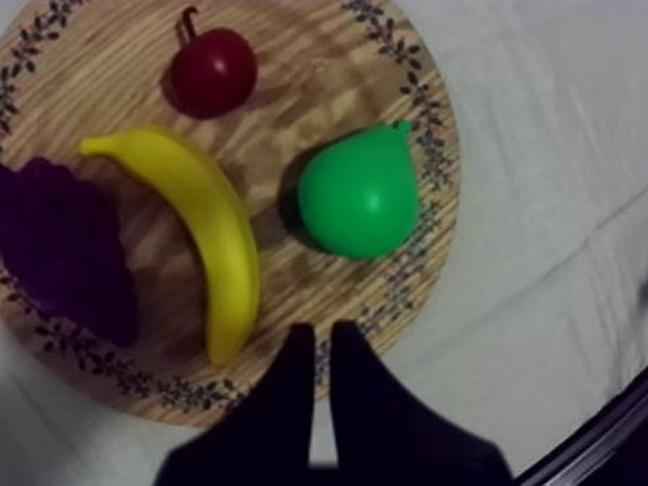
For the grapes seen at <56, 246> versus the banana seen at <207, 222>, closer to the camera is the grapes.
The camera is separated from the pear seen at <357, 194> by twenty-six centimetres.
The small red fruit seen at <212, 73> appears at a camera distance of twenty-five centimetres.
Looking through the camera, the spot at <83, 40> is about twenty-seven centimetres away.
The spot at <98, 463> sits twenty-nine centimetres from the camera.
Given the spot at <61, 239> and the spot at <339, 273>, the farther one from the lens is the spot at <339, 273>.
